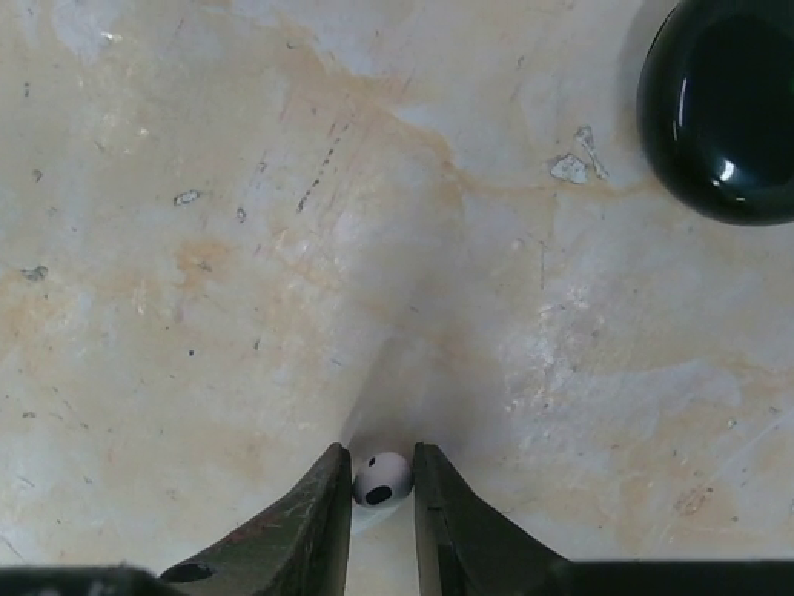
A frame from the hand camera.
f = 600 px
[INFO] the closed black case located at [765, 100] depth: 10.6 cm
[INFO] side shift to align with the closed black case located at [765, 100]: Right: 6.9 cm
